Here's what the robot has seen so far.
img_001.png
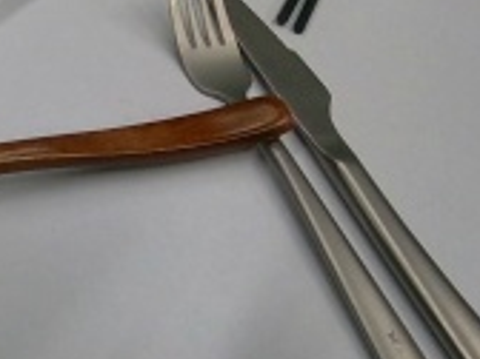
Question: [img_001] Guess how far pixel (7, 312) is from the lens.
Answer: Approx. 14.9 cm

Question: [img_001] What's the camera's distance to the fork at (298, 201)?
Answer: Approx. 18.9 cm

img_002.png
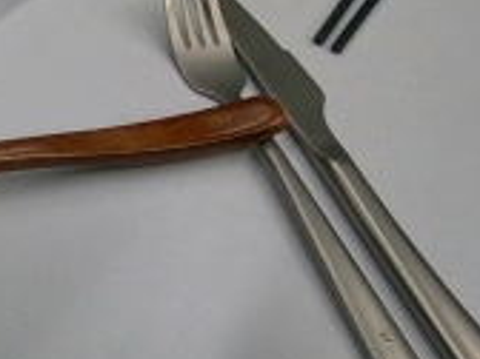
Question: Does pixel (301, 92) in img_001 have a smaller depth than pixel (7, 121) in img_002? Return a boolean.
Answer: False

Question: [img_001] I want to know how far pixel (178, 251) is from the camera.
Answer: Approx. 17.3 cm

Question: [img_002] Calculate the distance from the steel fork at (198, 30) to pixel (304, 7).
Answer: Approx. 5.5 cm

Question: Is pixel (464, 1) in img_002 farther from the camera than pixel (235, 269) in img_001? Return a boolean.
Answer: True

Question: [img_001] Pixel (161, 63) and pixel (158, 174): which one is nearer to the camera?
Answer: Pixel (158, 174)

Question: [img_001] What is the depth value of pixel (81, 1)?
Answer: Approx. 23.8 cm

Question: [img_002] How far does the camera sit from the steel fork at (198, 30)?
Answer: Approx. 23.8 cm

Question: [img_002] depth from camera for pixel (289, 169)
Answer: Approx. 19.7 cm

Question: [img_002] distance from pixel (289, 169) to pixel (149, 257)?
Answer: Approx. 5.4 cm

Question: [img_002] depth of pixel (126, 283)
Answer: Approx. 16.3 cm

